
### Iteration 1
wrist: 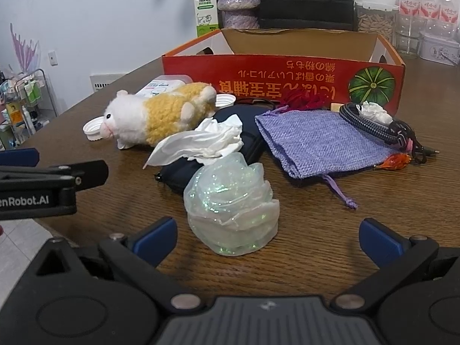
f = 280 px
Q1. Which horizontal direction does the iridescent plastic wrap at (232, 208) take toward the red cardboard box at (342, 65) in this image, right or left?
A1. right

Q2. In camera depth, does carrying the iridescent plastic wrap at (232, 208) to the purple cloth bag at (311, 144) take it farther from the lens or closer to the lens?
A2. farther

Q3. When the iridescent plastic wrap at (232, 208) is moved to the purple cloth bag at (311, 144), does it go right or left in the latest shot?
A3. right

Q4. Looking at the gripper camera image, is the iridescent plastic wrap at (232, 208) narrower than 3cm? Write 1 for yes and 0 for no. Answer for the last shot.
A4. 0


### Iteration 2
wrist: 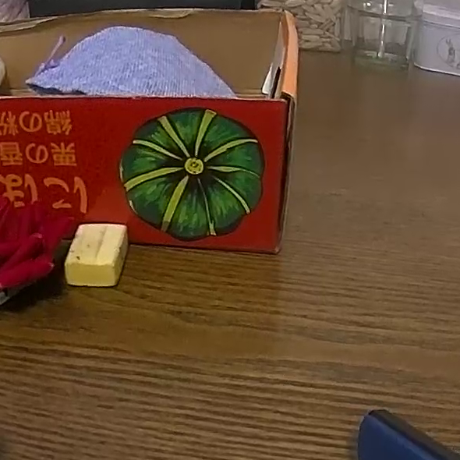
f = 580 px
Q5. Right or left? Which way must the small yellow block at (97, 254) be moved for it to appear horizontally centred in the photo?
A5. right

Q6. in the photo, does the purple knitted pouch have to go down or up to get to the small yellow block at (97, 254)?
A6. down

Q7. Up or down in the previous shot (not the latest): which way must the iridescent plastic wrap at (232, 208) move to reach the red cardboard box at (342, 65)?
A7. up

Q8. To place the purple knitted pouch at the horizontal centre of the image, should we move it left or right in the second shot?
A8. right

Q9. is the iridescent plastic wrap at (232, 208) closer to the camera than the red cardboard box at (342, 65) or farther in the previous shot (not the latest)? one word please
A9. closer

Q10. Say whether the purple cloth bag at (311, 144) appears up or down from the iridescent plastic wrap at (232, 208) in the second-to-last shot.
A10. up

